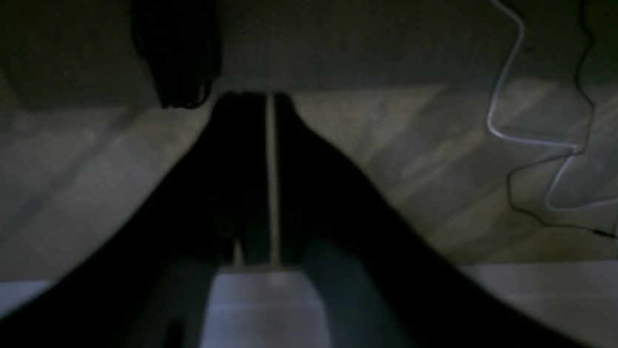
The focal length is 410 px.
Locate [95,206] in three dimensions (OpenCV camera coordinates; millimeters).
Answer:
(-497, 75, 901)

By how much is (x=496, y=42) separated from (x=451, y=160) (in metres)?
0.276

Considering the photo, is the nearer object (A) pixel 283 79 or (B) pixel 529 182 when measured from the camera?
(A) pixel 283 79

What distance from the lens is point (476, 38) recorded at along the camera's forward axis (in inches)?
27.15

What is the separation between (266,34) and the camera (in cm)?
63.5

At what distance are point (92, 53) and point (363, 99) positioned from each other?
475 millimetres

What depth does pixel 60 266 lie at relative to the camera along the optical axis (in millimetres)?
1062

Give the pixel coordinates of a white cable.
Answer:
(494, 105)

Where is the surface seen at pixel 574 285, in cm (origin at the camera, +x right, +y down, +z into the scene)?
(77.0, 32.3, 128.3)

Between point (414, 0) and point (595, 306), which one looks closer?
point (414, 0)

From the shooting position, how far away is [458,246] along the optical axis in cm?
115.7

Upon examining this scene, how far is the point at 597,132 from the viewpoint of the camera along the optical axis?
89.0 centimetres

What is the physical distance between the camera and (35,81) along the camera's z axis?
0.653 metres

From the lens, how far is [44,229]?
3.098 ft

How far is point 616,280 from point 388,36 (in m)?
1.127

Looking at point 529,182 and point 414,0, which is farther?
point 529,182

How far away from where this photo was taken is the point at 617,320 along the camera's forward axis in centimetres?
124.7

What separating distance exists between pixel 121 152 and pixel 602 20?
88.7cm
